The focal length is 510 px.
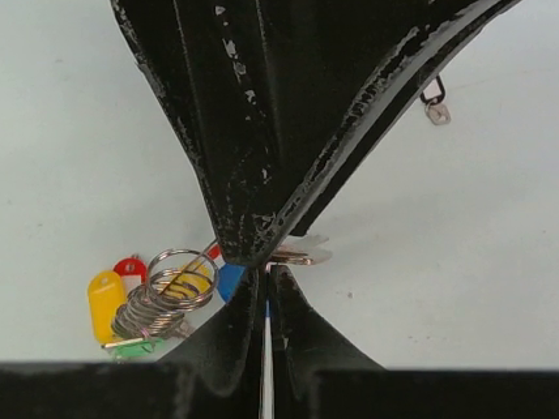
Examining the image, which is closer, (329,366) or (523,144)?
(329,366)

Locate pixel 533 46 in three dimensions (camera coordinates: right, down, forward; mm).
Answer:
(272, -175, 549)

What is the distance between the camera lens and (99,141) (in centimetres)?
34.6

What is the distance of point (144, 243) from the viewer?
1.100ft

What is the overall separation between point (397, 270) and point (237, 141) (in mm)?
309

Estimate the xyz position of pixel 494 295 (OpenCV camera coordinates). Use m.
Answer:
(0.179, 0.072, 0.426)

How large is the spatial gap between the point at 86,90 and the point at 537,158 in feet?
1.35

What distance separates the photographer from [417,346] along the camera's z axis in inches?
15.15

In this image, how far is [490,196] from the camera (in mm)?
460

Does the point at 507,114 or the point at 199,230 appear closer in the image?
the point at 199,230

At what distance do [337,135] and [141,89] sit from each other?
298 millimetres

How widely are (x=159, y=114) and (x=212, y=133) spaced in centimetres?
26.5

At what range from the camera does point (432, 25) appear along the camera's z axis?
3.23 inches

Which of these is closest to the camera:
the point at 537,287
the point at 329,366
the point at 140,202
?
the point at 329,366

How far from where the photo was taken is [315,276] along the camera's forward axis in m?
0.37

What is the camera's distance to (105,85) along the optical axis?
0.36 m

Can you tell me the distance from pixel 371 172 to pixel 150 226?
0.18m

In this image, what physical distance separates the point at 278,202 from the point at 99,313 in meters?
0.22

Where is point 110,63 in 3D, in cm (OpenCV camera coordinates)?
(-12.2, -10.5, 36.7)

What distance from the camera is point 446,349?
0.39 m

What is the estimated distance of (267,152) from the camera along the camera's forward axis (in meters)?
0.11

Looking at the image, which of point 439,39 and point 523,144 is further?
point 523,144

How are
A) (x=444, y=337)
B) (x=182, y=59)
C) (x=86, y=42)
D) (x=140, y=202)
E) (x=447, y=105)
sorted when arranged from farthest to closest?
(x=447, y=105) > (x=444, y=337) > (x=86, y=42) > (x=140, y=202) > (x=182, y=59)
